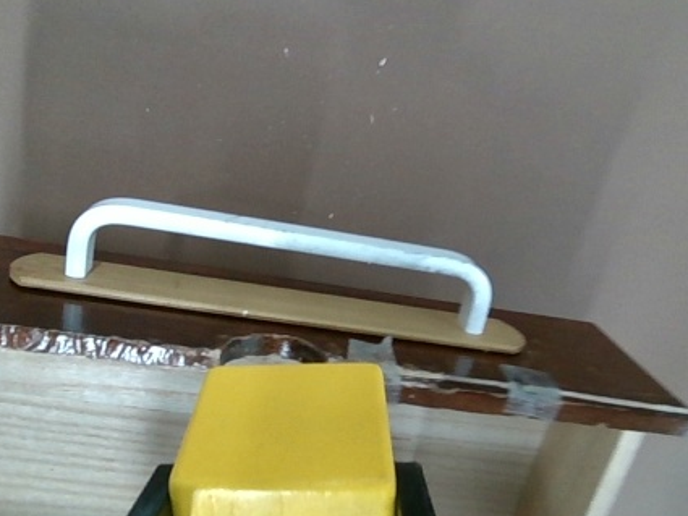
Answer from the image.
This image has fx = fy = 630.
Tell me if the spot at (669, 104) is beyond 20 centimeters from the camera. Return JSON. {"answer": true}
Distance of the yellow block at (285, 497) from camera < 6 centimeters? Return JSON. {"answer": false}
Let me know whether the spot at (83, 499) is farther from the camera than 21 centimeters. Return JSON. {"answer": true}
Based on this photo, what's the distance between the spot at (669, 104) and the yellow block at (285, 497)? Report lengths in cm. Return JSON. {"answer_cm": 36.5}
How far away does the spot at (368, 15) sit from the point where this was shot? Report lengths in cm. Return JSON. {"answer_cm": 35.0}
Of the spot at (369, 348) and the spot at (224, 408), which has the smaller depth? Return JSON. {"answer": "spot at (224, 408)"}
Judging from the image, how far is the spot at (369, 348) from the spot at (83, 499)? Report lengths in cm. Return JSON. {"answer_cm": 18.1}
